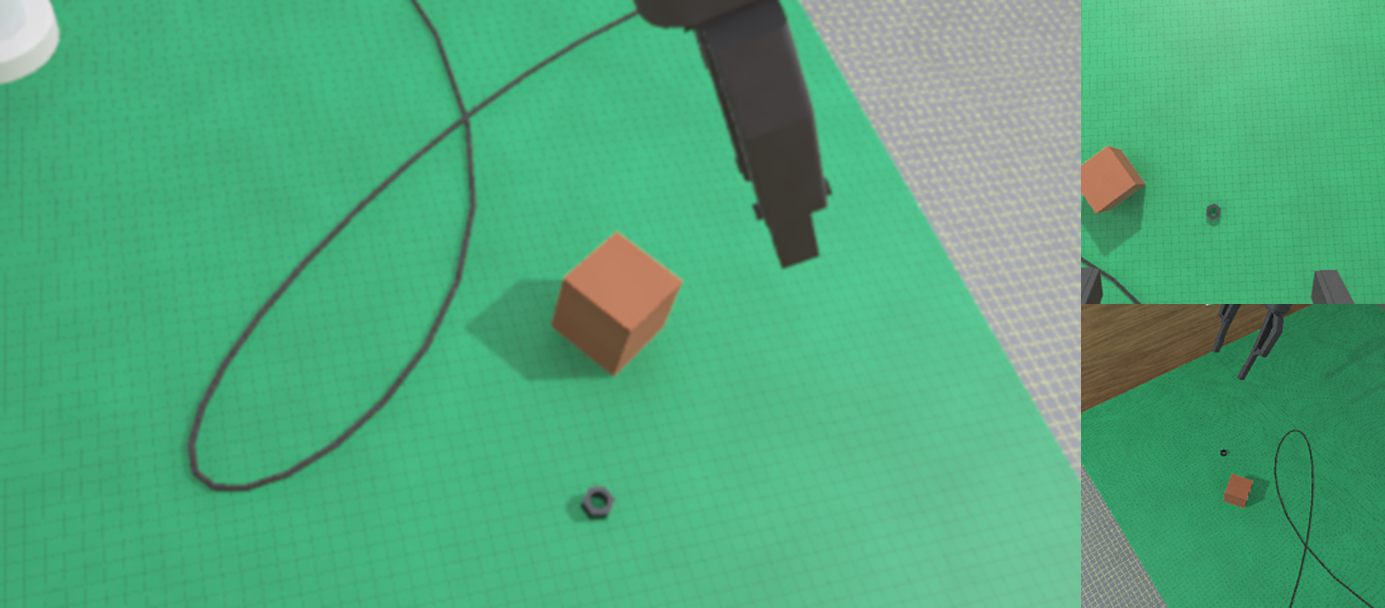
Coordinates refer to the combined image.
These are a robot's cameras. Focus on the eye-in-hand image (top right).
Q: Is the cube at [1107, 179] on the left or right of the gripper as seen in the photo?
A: I'm going with left.
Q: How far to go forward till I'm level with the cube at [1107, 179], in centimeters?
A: 23.7 cm in the pointing direction.
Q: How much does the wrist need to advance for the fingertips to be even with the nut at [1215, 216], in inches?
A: Roughly 9.9 in ahead of the tips.
